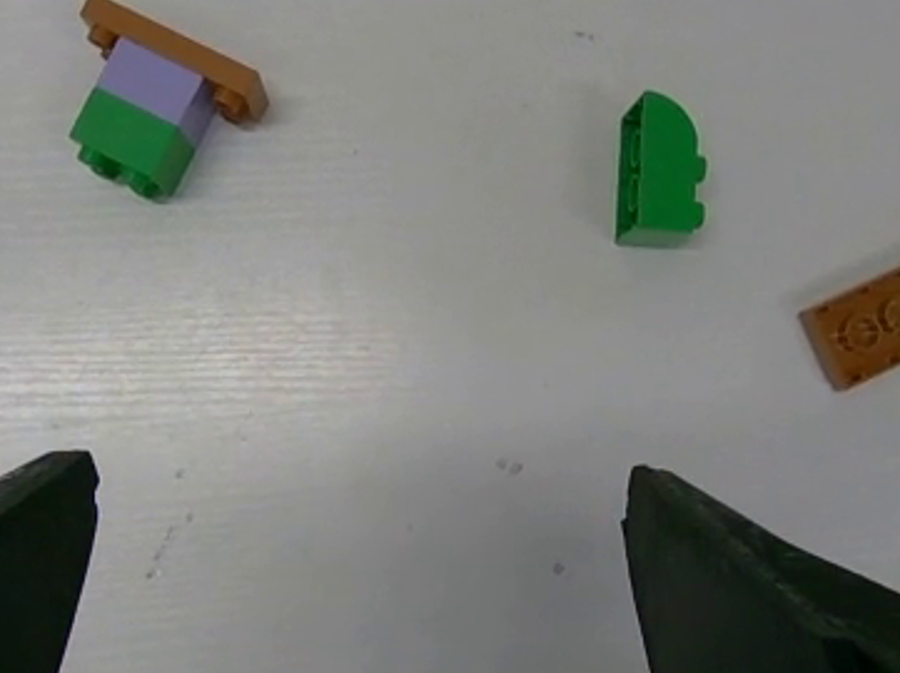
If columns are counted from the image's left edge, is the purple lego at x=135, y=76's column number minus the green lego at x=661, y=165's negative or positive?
negative
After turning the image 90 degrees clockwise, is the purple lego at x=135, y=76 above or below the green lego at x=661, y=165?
above
